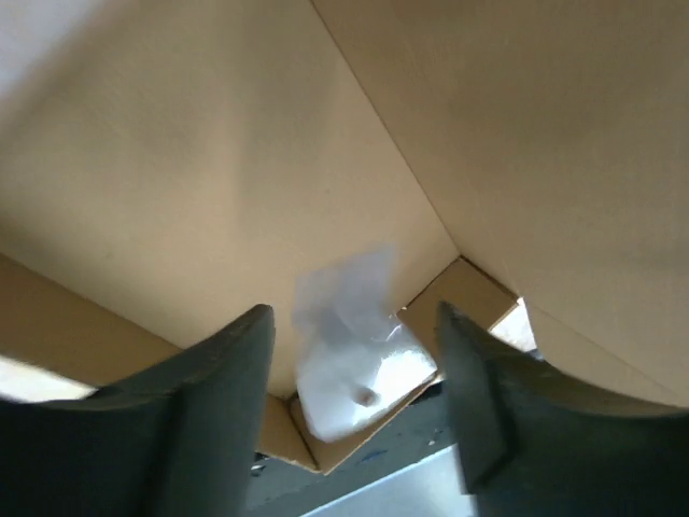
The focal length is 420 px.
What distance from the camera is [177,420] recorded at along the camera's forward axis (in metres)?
0.072

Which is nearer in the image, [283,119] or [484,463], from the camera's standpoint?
[484,463]

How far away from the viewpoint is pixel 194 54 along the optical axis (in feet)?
0.603

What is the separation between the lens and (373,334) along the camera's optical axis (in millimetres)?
321

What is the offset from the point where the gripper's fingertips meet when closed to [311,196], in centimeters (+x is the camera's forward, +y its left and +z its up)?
(10.2, 2.4, 5.7)

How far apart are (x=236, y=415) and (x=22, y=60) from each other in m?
0.157

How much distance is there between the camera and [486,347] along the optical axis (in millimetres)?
101

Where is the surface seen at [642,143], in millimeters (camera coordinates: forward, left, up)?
(103, -72, 29)

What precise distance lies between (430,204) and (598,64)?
205 millimetres

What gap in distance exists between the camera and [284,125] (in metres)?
0.221

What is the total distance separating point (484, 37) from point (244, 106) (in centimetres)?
12.6

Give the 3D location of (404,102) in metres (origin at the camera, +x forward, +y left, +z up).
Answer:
(0.198, -0.026, 0.074)

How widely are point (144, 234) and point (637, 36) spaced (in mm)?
211

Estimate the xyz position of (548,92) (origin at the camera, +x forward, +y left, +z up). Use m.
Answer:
(0.115, -0.055, 0.046)

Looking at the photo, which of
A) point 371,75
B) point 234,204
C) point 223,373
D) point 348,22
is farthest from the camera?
point 234,204

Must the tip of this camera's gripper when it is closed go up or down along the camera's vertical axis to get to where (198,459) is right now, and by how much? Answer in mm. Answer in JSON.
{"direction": "down", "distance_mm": 20}

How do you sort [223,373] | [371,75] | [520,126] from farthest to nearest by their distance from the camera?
[371,75]
[520,126]
[223,373]

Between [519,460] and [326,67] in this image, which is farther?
[326,67]

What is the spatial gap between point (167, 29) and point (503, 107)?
0.140 metres

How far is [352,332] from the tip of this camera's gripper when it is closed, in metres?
0.171

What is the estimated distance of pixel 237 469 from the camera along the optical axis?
10.7cm

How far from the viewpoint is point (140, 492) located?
65mm

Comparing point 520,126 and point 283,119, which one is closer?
point 520,126

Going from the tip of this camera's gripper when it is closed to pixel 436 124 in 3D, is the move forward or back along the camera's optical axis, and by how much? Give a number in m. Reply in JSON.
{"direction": "forward", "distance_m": 0.039}

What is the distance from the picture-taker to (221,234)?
235 mm

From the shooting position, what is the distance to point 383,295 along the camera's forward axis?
1.083ft

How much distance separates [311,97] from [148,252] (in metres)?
0.118
